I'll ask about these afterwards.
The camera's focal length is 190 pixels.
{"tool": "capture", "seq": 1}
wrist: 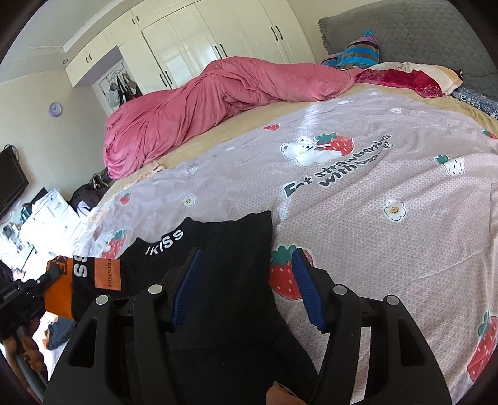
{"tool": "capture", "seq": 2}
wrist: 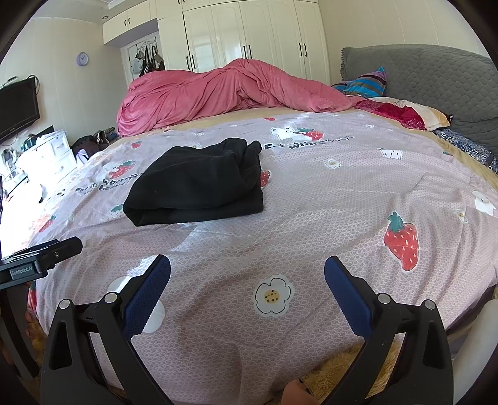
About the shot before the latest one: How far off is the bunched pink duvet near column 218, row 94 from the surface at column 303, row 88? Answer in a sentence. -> It's about 49.4 centimetres.
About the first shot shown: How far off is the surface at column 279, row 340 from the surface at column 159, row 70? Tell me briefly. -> Around 281.7 centimetres, point to point.
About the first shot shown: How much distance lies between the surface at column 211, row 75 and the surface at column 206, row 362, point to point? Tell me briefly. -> Looks like 124.0 centimetres.
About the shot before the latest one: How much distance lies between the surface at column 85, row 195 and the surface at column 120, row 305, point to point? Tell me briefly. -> approx 203.3 centimetres
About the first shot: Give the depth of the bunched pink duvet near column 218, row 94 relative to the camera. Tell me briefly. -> 96.2 centimetres from the camera.
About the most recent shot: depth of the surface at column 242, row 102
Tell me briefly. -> Somewhere near 120.1 centimetres.
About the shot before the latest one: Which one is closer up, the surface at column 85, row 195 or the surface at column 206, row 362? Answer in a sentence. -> The closer one is the surface at column 206, row 362.
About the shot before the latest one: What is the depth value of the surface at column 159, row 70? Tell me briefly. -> Estimated at 186.4 centimetres.
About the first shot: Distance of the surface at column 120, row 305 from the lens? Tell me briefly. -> Around 6.6 centimetres.
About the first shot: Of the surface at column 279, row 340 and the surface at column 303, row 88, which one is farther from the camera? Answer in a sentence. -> That's the surface at column 303, row 88.
